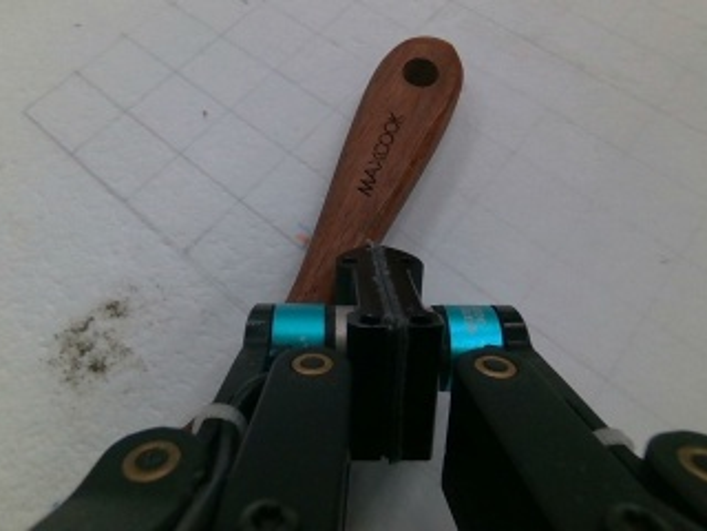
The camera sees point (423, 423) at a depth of 7.5 centimetres.
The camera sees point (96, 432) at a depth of 10.2 centimetres.
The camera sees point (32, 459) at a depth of 9.9 centimetres.
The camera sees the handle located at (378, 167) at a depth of 10.3 centimetres.
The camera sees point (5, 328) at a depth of 11.0 centimetres.
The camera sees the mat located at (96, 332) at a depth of 11.1 centimetres.
